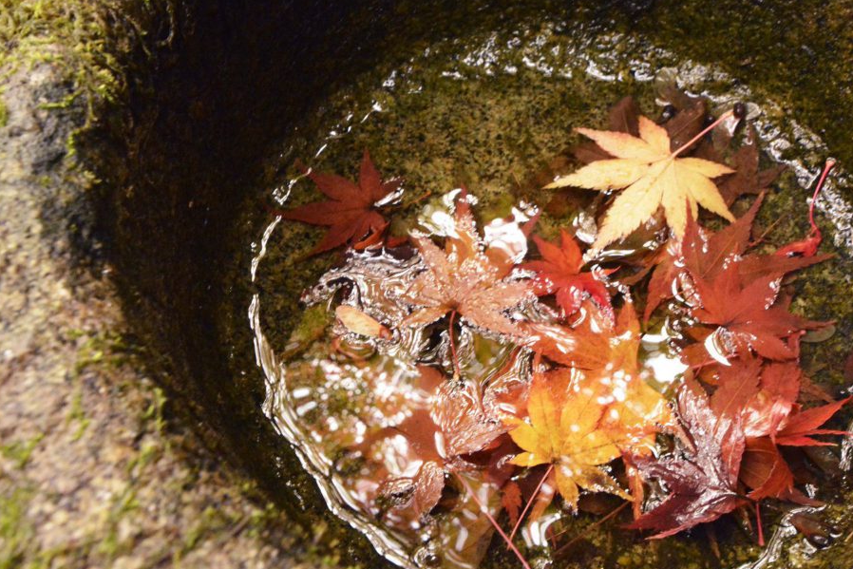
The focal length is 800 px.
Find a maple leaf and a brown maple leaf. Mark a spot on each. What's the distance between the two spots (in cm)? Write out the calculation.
Maple leaf: at (647, 180), depth ≈ 32.8 cm
Brown maple leaf: at (695, 469), depth ≈ 29.0 cm
Difference across the image ≈ 11.0 cm
Depth difference = 32.8 - 29.0 = 3.8 cm
Distance = sqrt(difference across the image^2 + depth difference^2) = sqrt(11.0^2 + 3.8^2) = 11.6 cm
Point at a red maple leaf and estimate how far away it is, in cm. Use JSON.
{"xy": [719, 259], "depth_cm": 32.2}
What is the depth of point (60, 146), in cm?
25.0
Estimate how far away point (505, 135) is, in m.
0.358
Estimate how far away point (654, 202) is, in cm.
32.5
